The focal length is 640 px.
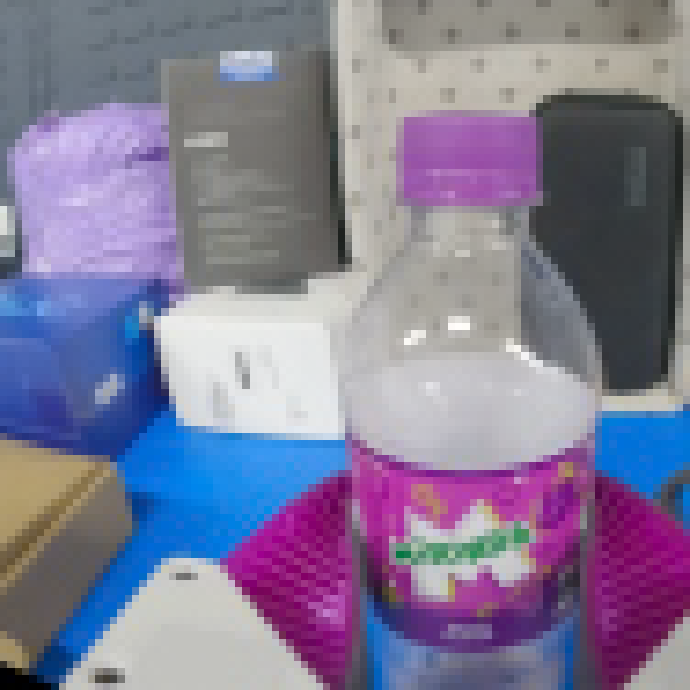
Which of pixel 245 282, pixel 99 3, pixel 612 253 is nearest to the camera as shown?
pixel 612 253

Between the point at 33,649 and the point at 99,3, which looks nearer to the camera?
the point at 33,649

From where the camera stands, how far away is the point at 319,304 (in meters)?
0.48

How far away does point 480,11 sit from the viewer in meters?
0.43

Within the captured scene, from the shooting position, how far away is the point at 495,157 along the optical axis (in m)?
0.10

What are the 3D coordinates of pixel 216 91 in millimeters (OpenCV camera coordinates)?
(-110, -198, 486)

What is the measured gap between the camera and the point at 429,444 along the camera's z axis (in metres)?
0.11

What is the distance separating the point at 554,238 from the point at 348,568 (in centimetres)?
34.7

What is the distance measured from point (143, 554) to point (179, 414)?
0.17 meters

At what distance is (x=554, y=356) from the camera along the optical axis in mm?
109

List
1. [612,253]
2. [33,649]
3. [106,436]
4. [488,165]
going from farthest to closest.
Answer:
[106,436] > [612,253] > [33,649] > [488,165]

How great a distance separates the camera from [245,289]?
53.1 cm

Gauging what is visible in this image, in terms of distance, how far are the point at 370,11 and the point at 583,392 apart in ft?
1.32

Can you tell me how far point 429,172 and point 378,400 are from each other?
0.04m

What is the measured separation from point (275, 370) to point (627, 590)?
1.260 ft

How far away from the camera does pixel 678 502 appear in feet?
0.88

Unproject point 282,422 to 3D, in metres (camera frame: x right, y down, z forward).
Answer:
(-0.048, 0.059, 0.486)

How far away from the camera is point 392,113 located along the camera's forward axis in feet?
1.61

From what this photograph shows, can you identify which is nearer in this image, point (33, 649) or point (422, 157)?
point (422, 157)

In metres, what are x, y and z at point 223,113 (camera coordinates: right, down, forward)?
(-0.103, -0.182, 0.492)

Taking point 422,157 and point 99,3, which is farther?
point 99,3

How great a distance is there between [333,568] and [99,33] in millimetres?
881

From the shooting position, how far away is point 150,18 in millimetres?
740
